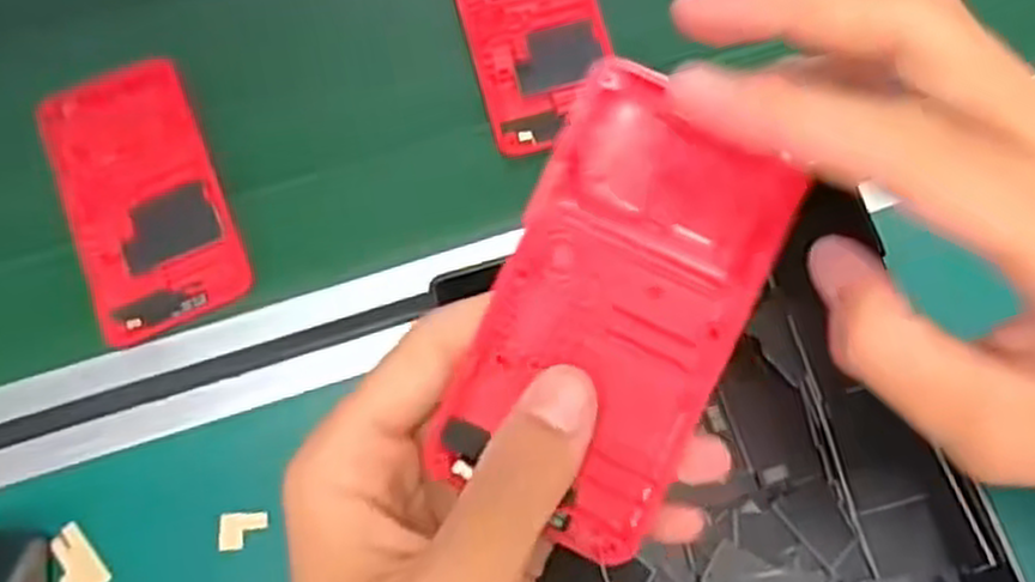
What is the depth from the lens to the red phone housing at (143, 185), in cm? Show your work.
Edges: (92, 78), (184, 324)
Actual size across the line of sight ~ 11.4 cm
Size in pixels = sqrt((184 - 92)**2 + (324 - 78)**2) = 263 px
Focal length ~ 920 px
Depth = focal length * actual size / size in pixels = 920 * 11.4 / 263 = 39.9 cm
